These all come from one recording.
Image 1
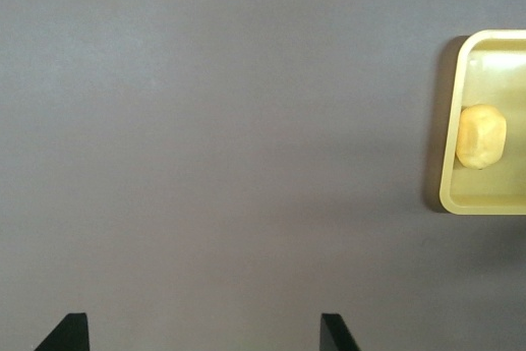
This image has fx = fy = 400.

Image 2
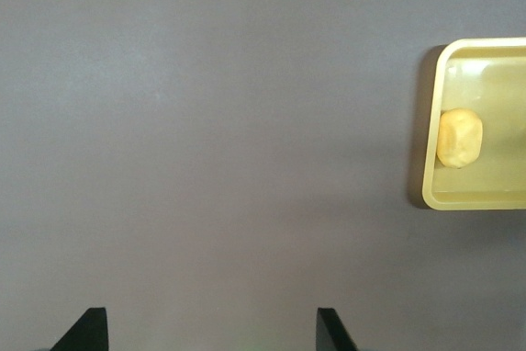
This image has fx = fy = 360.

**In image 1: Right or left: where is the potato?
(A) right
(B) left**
A

